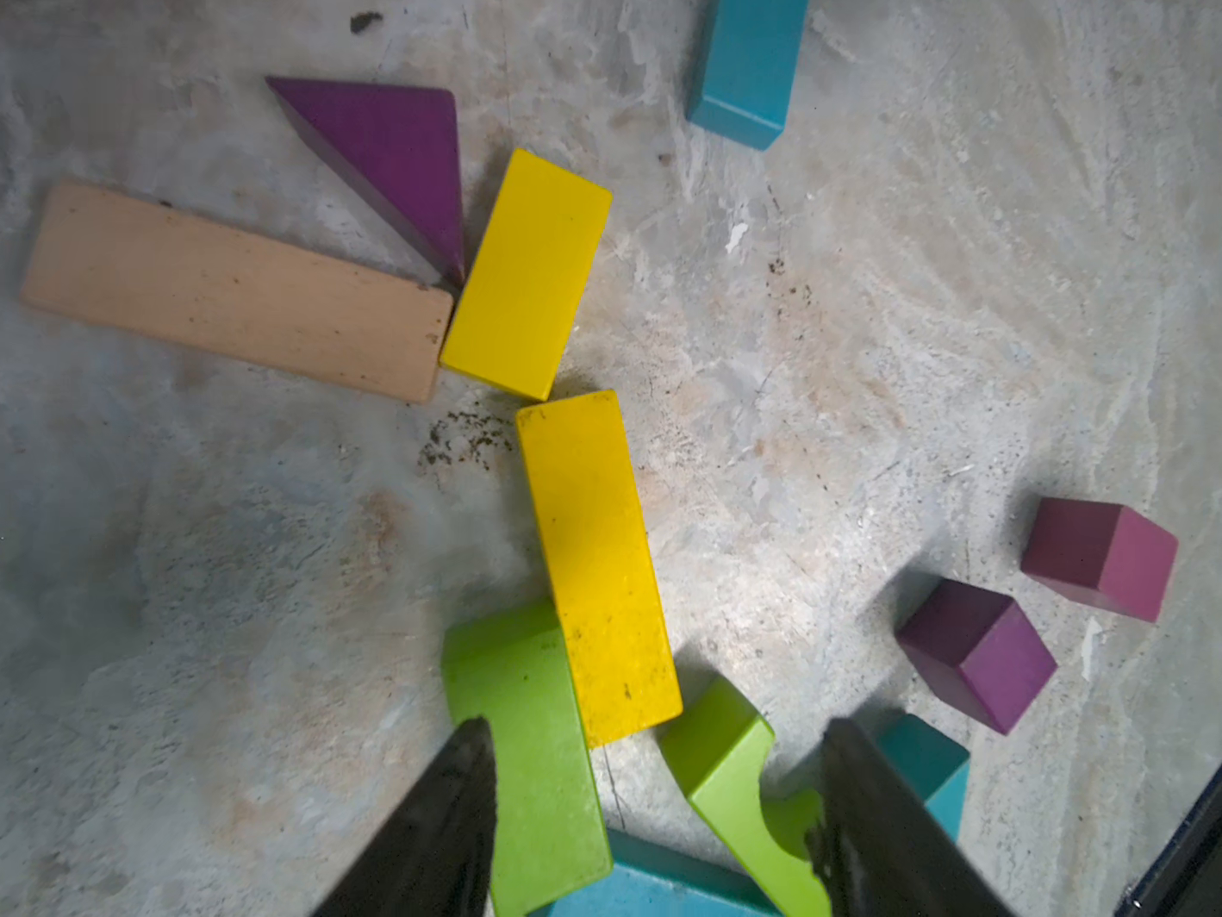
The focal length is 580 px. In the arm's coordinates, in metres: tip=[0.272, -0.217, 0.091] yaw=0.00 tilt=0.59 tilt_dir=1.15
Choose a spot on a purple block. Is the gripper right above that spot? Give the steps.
Purple block: at (980, 656)
Going straight down, the gripper lands at: (593, 622)
Error right in the picture ≈ 0.118 m
Error up in the picture ≈ -0.015 m
Picture right, in the arm's axes = (cos(yaw), sin(yaw)) = (cos(0.00), sin(0.00)) = (1.000, 0.000)
Picture up, in the arm's axes = (-sin(yaw), cos(yaw)) = (0.000, 1.000)
Move = error right * picture right + error up * picture up = 0.118 * (1.000, 0.000) + (-0.015) * (0.000, 1.000) = (0.118, -0.015) m
New position = tip + move = (0.272, -0.217) + (0.118, -0.015) = (0.390, -0.232) m
Length of the move = sqrt(0.118^2 + (-0.015)^2) = 0.119 m
Lined up (within 0.02 m)? 0.119 >= 0.02, so no
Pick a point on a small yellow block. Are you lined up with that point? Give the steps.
Small yellow block: at (572, 433)
Going straight down, the gripper lands at: (593, 622)
Error right in the picture ≈ -0.006 m
Error up in the picture ≈ 0.049 m
Picture right, in the arm's axes = (cos(yaw), sin(yaw)) = (cos(0.00), sin(0.00)) = (1.000, 0.000)
Picture up, in the arm's axes = (-sin(yaw), cos(yaw)) = (0.000, 1.000)
Move = error right * picture right + error up * picture up = -0.006 * (1.000, 0.000) + 0.049 * (0.000, 1.000) = (-0.006, 0.049) m
New position = tip + move = (0.272, -0.217) + (-0.006, 0.049) = (0.266, -0.168) m
Length of the move = sqrt((-0.006)^2 + 0.049^2) = 0.049 m
Lined up (within 0.02 m)? 0.049 >= 0.02, so no
